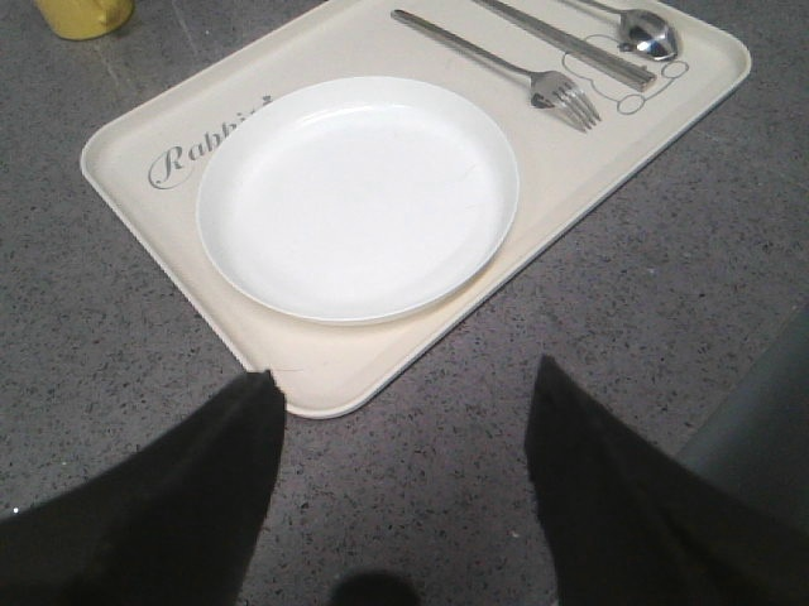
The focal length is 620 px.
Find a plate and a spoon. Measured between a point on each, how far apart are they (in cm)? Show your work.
Plate: pixel (360, 196), depth ≈ 37.2 cm
Spoon: pixel (647, 34), depth ≈ 42.9 cm
Offset across the image ≈ 22.6 cm
Depth offset = 42.9 − 37.2 = 5.7 cm
Distance = √(offset across the image² + depth offset²) = √(22.6² + 5.7²) = 23.3 cm
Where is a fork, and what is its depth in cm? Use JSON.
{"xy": [554, 89], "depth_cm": 41.1}
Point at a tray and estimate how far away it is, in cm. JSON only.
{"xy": [144, 160], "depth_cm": 40.5}
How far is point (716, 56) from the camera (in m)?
0.421
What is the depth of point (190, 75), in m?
0.457
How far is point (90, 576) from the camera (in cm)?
6.1
